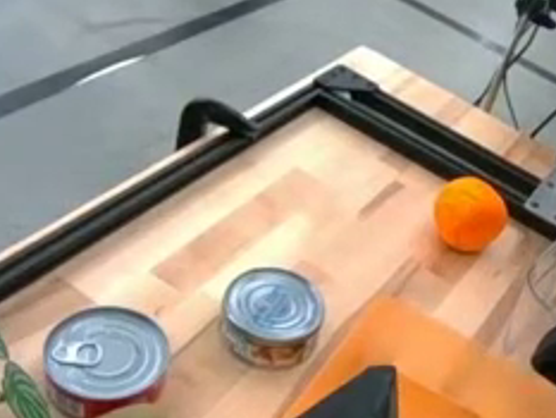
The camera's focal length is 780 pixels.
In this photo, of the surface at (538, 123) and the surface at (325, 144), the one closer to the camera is the surface at (325, 144).
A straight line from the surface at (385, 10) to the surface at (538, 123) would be 0.79 m long.
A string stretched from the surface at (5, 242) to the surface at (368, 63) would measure 1.09 m.
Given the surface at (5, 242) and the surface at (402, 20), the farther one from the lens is the surface at (402, 20).
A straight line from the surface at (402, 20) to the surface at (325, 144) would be 2.33 m long.
